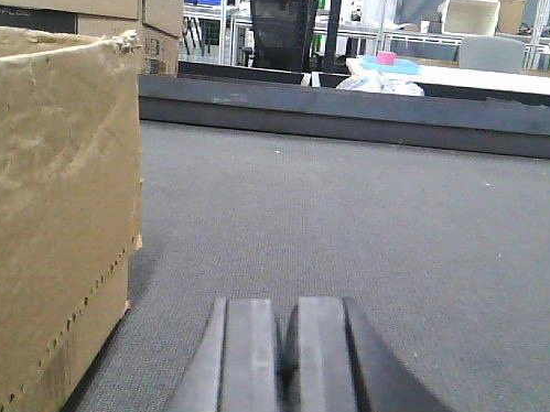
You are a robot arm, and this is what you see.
Checking the surface at column 64, row 12 against the surface at column 500, row 217, the one with less depth is the surface at column 500, row 217.
distance from the surface at column 519, row 133 to the surface at column 77, row 96 is roughly 88 centimetres
In camera coordinates, the surface at column 432, row 130 has a depth of 98 centimetres.
The surface at column 432, row 130 and the surface at column 64, row 12 sit about 67 centimetres from each other.
